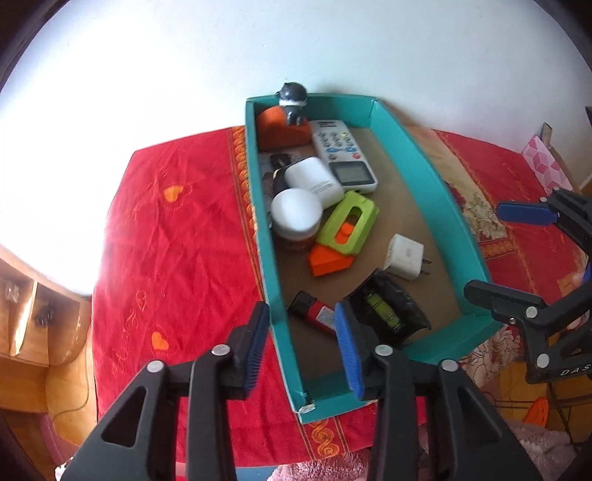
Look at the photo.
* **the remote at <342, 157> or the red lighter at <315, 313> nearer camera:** red lighter
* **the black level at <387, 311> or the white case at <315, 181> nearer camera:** black level
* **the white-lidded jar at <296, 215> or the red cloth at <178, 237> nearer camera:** white-lidded jar
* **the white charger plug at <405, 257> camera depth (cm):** 18.8
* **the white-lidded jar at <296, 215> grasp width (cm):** 3.7
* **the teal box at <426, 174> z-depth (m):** 0.209
